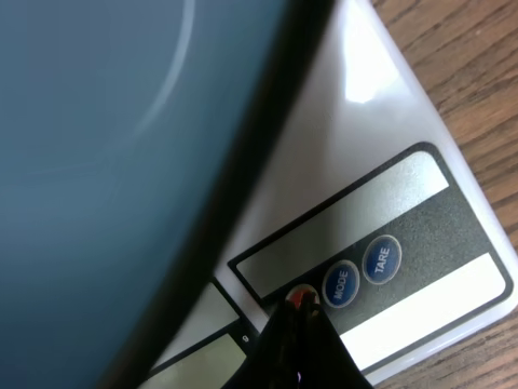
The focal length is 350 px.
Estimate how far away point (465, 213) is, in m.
0.099
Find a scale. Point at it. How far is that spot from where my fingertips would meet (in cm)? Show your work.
Where the fingertips would meet: at (301, 319), depth ~ 9.5 cm
Scale: at (369, 226), depth ~ 10.1 cm
Forward = object depth - fingertip depth = 10.1 - 9.5 = 0.6 cm
Right of the fingertips ~ 2.0 cm
Down from the fingertips ~ -2.5 cm
Total distance = sqrt(forward**2 + right**2 + down**2) = sqrt(0.6**2 + 2.0**2 + (-2.5)**2) = 3.3 cm
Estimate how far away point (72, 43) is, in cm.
10.0
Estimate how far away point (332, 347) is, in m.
0.067
